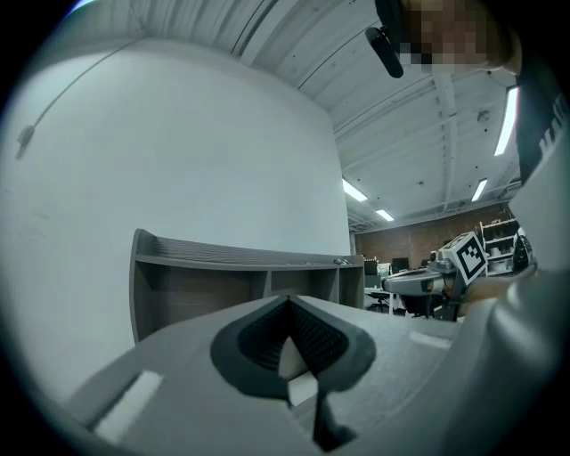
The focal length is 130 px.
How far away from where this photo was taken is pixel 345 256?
0.731m

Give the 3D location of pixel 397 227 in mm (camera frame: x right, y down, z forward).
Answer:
(4287, -47, 4297)

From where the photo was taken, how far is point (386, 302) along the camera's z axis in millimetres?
2818

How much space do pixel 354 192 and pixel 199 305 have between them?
248.0 centimetres

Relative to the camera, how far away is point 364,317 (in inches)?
2.29

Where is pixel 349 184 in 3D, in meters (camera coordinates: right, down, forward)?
(0.985, -0.685, 1.919)

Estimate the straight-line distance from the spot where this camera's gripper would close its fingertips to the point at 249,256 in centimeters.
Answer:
34.9

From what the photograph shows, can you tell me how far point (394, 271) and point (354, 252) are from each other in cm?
167.5

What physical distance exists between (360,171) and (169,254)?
280.8 cm

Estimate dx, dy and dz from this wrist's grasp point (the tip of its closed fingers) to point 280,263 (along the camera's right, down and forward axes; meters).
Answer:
(-0.027, 0.076, 0.384)

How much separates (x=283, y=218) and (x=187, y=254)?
1.215 feet

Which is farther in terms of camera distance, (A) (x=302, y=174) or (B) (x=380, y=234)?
(B) (x=380, y=234)

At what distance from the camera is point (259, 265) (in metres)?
0.330

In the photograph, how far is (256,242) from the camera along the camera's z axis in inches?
18.39

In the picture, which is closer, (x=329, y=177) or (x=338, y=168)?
(x=329, y=177)

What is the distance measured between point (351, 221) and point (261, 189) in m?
4.683

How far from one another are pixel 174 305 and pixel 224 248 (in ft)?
0.753

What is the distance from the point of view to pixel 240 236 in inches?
17.17

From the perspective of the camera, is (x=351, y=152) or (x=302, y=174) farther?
(x=351, y=152)

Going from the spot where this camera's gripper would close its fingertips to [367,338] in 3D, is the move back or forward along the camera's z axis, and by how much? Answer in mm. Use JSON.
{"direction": "back", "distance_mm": 69}

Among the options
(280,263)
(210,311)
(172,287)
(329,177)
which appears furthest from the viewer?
(329,177)

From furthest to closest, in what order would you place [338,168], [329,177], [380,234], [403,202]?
[380,234] → [403,202] → [338,168] → [329,177]

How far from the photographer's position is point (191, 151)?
0.373 meters

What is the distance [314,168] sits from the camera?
762mm

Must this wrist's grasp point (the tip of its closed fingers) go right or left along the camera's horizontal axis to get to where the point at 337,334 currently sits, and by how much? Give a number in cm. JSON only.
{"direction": "right", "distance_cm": 1.7}

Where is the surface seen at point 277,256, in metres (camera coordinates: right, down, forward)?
(-0.033, 0.102, 0.495)

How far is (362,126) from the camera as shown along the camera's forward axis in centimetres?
133.3
